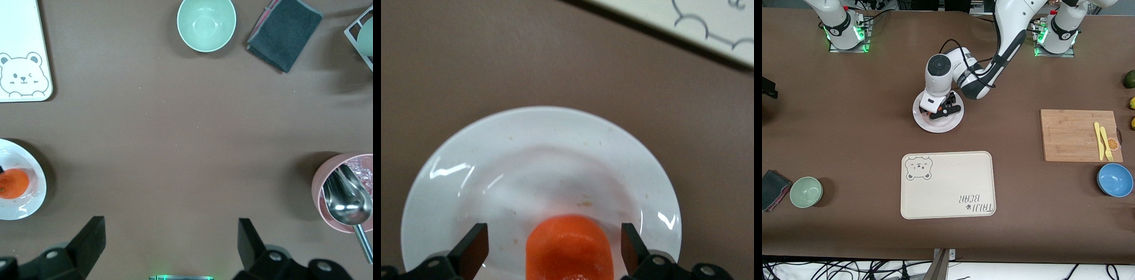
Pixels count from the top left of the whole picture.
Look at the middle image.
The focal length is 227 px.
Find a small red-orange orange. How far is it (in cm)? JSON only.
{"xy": [568, 245], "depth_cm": 16.3}
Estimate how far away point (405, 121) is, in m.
0.193
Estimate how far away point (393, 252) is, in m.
0.214
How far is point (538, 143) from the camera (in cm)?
17.7
